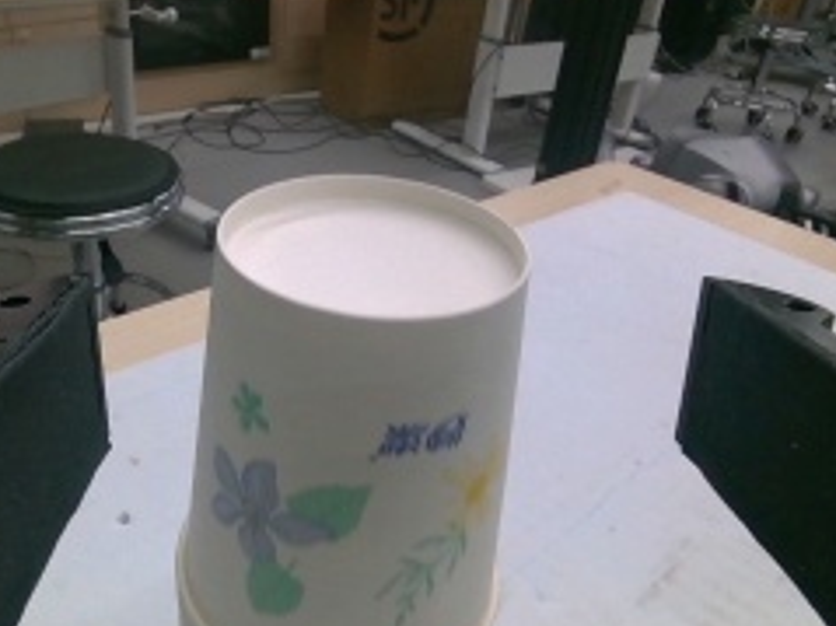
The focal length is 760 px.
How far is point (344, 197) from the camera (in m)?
0.149
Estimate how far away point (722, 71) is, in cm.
375.2
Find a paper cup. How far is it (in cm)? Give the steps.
Position in the image: (369, 274)
Opposite edges: (198, 442), (504, 475)
Apparent size = √((504 − 198)² + (475 − 442)²) = 308 px
Real size ≈ 5.5 cm
Depth = focal length × real size ÷ apparent size = 760 × 5.5 ÷ 308 = 13.6 cm
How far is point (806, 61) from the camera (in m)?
3.596
